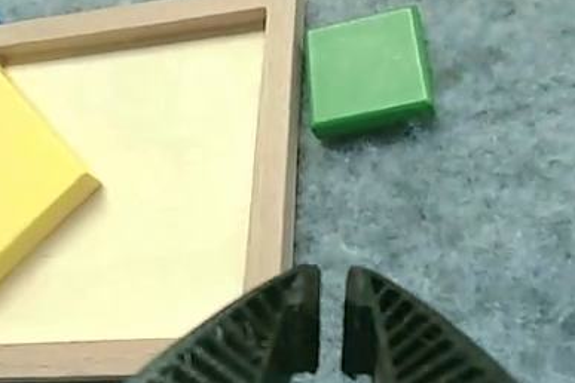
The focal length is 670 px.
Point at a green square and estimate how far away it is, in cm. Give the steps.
Location: (369, 64)
Endpoints: (308, 87), (428, 60)
Apparent size = sqrt((428 - 308)^2 + (87 - 60)^2) = 123 px
Real size ≈ 3.5 cm
Distance from the camera = focal length * real size / apparent size = 670 * 3.5 / 123 = 19.1 cm
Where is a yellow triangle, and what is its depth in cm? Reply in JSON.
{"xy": [20, 180], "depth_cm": 20.2}
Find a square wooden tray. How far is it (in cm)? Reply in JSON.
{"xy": [187, 79], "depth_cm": 21.5}
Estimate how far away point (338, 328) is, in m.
0.17
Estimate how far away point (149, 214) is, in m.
0.20
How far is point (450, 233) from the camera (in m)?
0.17
